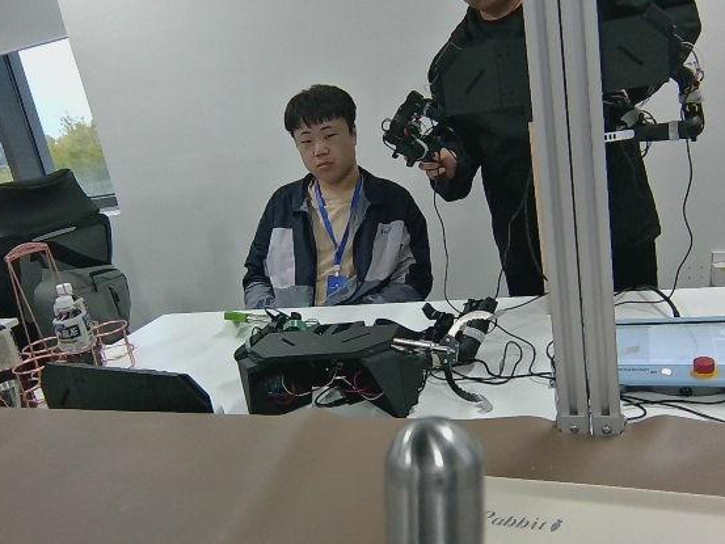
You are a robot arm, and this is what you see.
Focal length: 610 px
Q: Need depth of pixel (569,543) from the camera. I need it in mm. Leave out the unit.
A: 504
Q: Any idea how far pixel (551,192) is from pixel (142,123)? I need it in mm. Leave out the unit.
A: 2752
Q: Measured from the camera, is pixel (551,192) farther than pixel (479,531)? Answer yes or no.
A: yes
Q: For my depth test, please say which of pixel (143,330) and pixel (565,442) is the farther object.
A: pixel (143,330)
Q: What is the depth value of pixel (142,123)? I need it in mm. Leave out the unit.
A: 2954
Q: For this image, determine the depth of pixel (435,97). I need it in mm. Leave out the unit.
A: 1249
